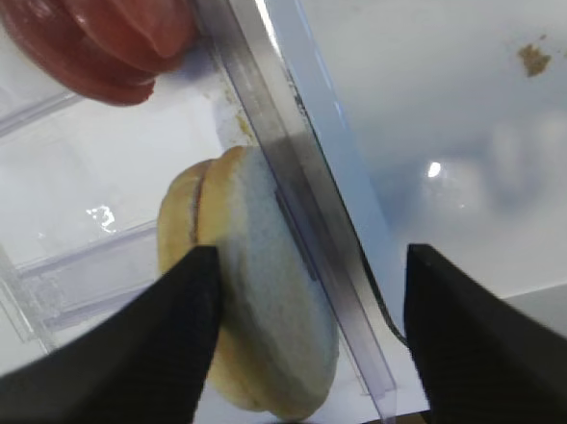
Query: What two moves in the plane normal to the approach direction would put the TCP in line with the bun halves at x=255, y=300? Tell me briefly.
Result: Just 1.6cm left and 1.1cm down.
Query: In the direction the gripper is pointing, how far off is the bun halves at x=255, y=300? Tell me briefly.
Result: 0.7cm more.
